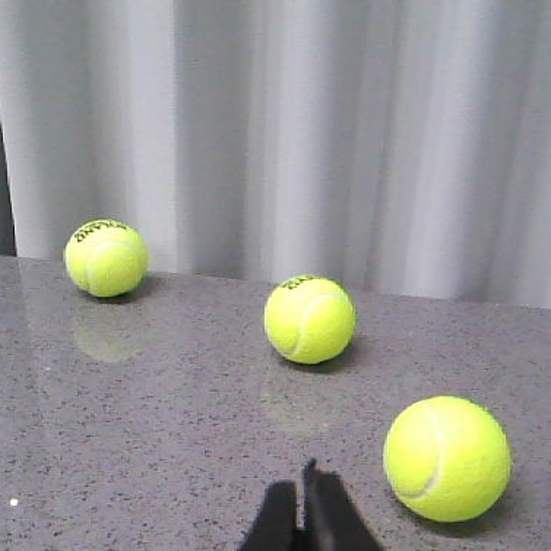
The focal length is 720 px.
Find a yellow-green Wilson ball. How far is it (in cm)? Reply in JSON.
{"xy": [447, 453], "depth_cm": 36.6}
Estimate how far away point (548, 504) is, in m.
0.41
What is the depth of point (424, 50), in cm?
60.4
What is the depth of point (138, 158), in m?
0.66
